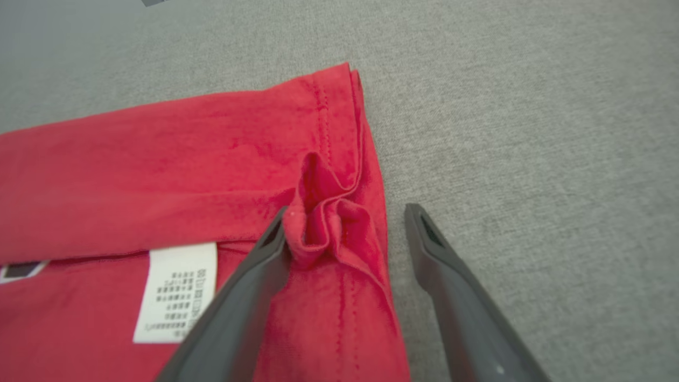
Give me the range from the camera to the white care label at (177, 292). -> About 93 mm from the camera.
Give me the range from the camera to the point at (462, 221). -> About 95 mm from the camera.
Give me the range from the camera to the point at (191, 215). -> About 104 mm from the camera.
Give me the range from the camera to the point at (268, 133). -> About 119 mm from the camera.
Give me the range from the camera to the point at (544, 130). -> About 108 mm from the camera.
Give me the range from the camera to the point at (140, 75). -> About 175 mm from the camera.
